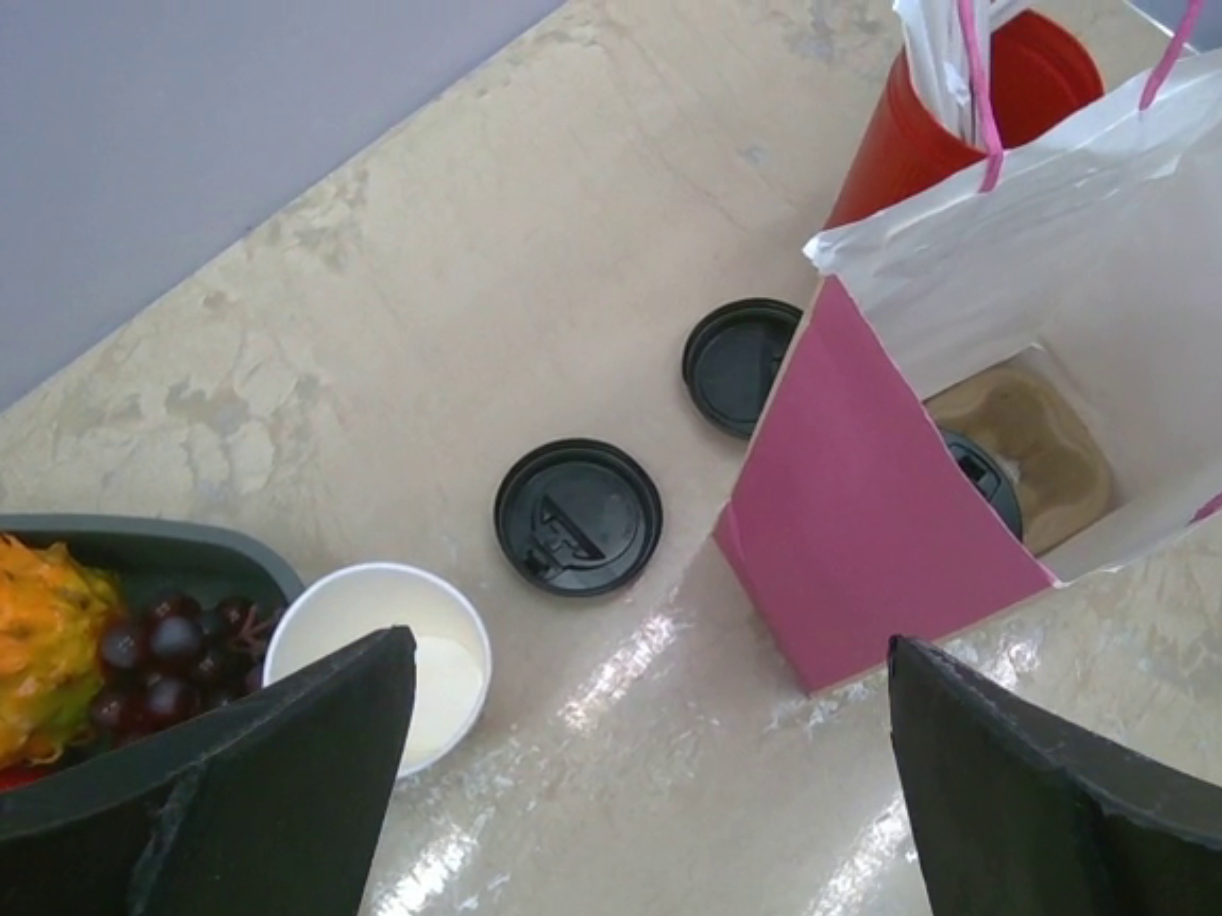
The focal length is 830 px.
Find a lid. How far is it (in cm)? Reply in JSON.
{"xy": [579, 509], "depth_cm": 47.1}
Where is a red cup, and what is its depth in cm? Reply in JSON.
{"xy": [1046, 75], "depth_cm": 44.0}
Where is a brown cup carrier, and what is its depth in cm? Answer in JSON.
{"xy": [1008, 409], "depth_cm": 49.1}
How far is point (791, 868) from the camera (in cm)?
43.2
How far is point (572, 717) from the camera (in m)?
0.44
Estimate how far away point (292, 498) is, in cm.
45.9
